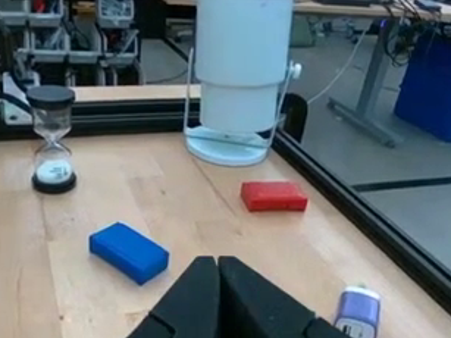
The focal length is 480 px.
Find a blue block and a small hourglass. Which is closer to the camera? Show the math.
Blue block: pixel (118, 244), depth ≈ 39.8 cm
Small hourglass: pixel (50, 97), depth ≈ 44.9 cm
Depths: 39.8 < 44.9
Answer: blue block
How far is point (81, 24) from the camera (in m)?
2.14
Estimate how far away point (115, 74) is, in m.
2.24
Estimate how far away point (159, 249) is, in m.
0.40
